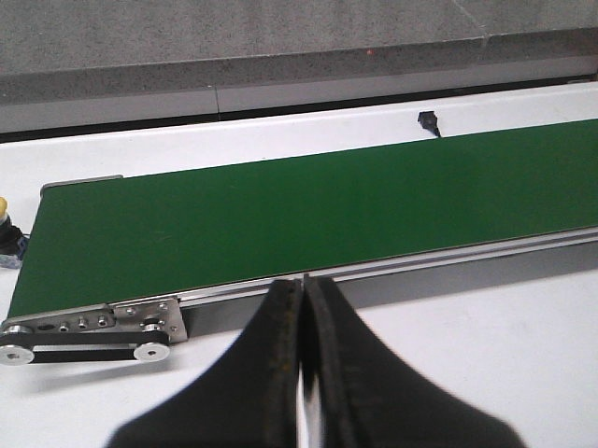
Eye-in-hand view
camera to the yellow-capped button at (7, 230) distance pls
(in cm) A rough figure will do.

approximately 44 centimeters

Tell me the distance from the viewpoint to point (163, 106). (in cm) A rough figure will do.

approximately 62 centimeters

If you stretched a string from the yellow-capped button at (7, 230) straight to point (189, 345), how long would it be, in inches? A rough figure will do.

approximately 8 inches

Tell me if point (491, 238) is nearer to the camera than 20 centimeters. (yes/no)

no

